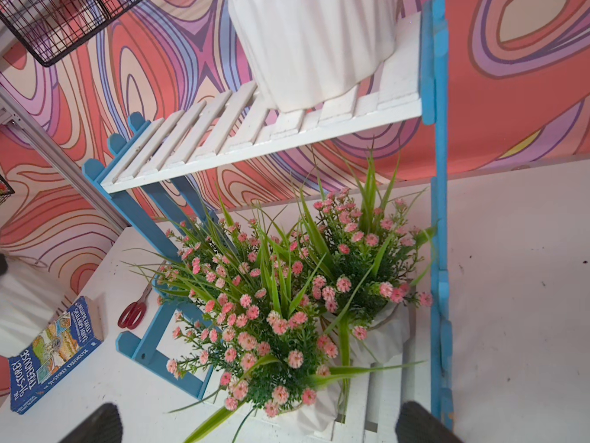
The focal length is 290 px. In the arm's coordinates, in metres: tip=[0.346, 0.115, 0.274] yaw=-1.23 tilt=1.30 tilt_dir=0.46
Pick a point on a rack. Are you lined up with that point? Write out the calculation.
Rack: at (167, 150)
Spot straight below the gripper: below the image
Gap right in the image: about -0.082 m
Gap up in the image: about 0.207 m
Image right, in the arm's axes = (cos(yaw), sin(yaw)) = (cos(-1.23), sin(-1.23)) = (0.334, -0.942)
Image up, in the arm's axes = (-sin(yaw), cos(yaw)) = (0.942, 0.334)
Move = gap right * image right + gap up * image up = -0.082 * (0.334, -0.942) + 0.207 * (0.942, 0.334) = (0.168, 0.146) m
New position = tip + move = (0.346, 0.115) + (0.168, 0.146) = (0.514, 0.261) m
Length of the move = sqrt(0.168^2 + 0.146^2) = 0.223 m
Lined up (within 0.02 m)? 0.223 >= 0.02, so no
